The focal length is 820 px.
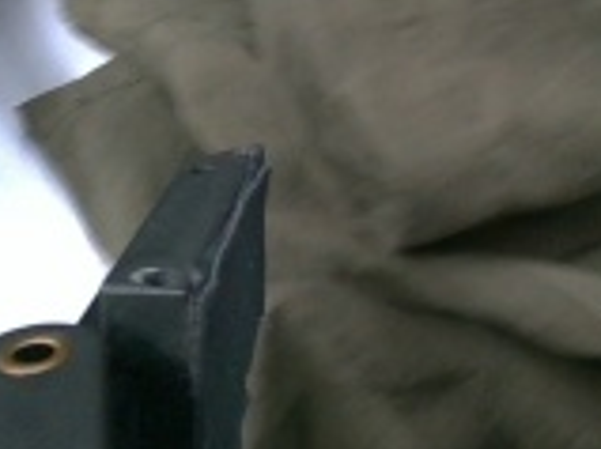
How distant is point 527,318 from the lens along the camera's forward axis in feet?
0.588

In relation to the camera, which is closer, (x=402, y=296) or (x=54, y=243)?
(x=402, y=296)

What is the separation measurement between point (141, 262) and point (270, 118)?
127 mm

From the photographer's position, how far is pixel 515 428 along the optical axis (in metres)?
0.180

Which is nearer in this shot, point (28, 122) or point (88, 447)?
point (88, 447)

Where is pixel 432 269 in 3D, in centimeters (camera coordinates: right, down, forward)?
(3.1, 1.0, 18.9)

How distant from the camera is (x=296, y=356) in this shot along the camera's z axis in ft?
0.632

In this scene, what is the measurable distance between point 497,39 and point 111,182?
0.115 metres

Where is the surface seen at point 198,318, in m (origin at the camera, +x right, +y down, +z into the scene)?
(-0.009, 0.008, 0.075)

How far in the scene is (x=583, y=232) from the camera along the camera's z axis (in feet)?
0.652

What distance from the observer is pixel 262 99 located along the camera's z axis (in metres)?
0.203

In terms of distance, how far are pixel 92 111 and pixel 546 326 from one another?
0.476 ft

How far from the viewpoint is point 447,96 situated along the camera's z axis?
181mm

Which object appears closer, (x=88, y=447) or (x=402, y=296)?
(x=88, y=447)

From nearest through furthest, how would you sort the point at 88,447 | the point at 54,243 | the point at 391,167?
the point at 88,447
the point at 391,167
the point at 54,243

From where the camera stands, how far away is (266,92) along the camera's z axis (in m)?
0.202

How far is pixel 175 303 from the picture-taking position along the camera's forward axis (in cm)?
7.4

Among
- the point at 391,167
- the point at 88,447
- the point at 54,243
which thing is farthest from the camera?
the point at 54,243

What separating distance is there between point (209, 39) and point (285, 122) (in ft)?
0.102

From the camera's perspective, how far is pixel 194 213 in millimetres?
88

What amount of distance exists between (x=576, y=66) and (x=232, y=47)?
8.5 centimetres

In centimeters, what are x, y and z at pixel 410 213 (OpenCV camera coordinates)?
(2.4, -0.3, 18.1)
